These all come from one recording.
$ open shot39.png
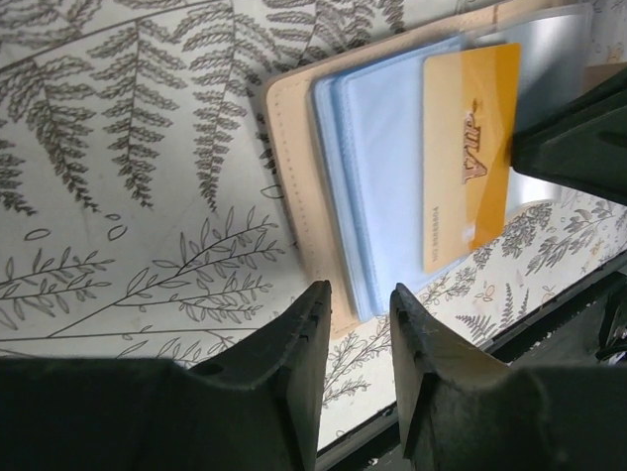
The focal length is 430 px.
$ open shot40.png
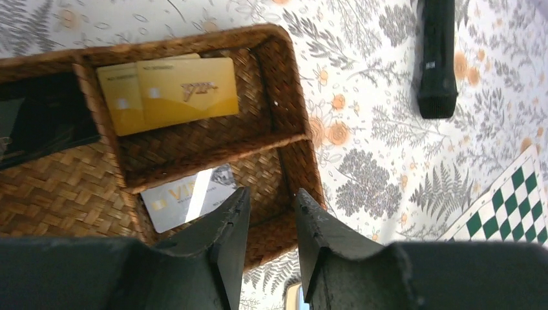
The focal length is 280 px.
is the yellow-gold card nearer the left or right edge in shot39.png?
right

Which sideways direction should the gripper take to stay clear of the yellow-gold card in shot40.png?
right

